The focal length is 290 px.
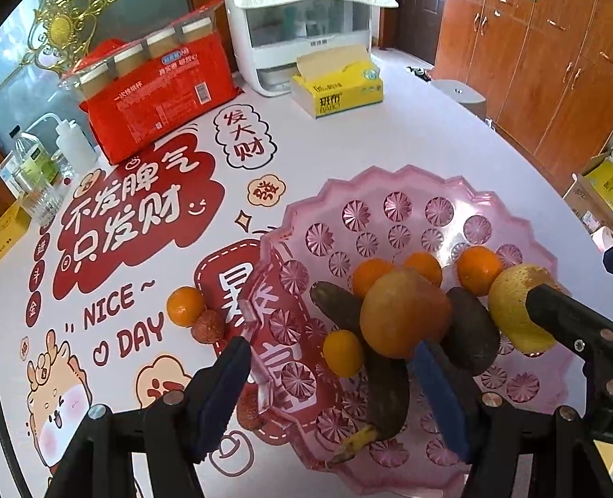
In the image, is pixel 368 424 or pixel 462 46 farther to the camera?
pixel 462 46

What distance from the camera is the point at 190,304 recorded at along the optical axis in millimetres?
243

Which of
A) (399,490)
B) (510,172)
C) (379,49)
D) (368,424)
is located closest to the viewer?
(399,490)

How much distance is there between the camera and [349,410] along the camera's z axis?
18.2 centimetres

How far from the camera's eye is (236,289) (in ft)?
0.92

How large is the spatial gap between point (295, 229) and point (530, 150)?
1815 millimetres

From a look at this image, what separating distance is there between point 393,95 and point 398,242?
1.158 feet

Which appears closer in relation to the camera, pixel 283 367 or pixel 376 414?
pixel 376 414

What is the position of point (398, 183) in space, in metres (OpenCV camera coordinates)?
(0.086, -0.063, 0.257)

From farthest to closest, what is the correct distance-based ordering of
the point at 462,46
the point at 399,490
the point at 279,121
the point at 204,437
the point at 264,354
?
the point at 462,46
the point at 279,121
the point at 264,354
the point at 399,490
the point at 204,437

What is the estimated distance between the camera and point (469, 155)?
0.36m

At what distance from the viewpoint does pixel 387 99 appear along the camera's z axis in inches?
17.98

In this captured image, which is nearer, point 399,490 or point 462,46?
point 399,490

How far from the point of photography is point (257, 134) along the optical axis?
0.42m

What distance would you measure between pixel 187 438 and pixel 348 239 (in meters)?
0.22

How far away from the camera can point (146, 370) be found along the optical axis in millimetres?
239

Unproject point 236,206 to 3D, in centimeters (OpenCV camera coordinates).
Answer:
(-8.6, -5.3, 34.1)

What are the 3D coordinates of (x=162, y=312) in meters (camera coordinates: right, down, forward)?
(-0.156, 0.065, 0.273)

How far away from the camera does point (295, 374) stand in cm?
18.8

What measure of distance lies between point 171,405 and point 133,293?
27.3 centimetres

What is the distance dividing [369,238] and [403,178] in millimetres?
67

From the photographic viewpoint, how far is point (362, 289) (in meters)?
0.23

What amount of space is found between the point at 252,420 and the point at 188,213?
0.26m
